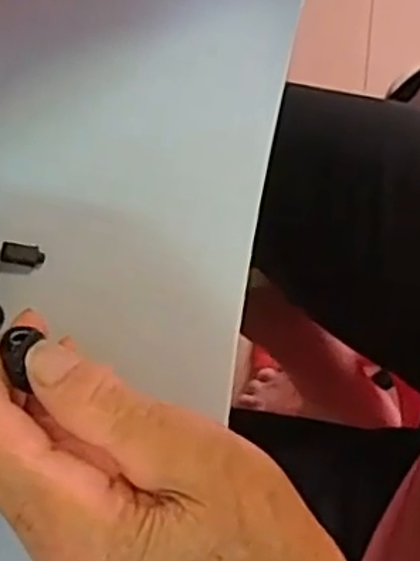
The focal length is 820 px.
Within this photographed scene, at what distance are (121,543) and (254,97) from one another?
18.5cm

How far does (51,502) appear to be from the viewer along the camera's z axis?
21.8cm

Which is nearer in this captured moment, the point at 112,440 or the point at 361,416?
the point at 112,440

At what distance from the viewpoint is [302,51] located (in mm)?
1199

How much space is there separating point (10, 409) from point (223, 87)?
16.2cm

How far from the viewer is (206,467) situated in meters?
0.225

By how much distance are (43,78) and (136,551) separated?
0.608 ft

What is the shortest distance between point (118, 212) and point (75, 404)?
0.325 feet

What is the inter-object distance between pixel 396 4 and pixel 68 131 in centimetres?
96.5

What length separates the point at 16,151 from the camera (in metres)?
0.304

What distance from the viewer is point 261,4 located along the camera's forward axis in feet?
1.100

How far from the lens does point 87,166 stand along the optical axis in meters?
0.309

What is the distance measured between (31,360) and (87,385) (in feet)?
0.065

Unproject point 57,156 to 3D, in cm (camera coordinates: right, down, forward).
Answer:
(-5.8, -4.7, 30.8)

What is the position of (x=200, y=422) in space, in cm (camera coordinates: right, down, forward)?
(-0.3, 4.1, 23.8)

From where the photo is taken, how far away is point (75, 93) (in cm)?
31.7

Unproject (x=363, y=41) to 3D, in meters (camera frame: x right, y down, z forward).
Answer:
(0.214, -0.335, 1.200)

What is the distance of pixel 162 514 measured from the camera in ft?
0.732

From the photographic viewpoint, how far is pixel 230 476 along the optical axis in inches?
8.98
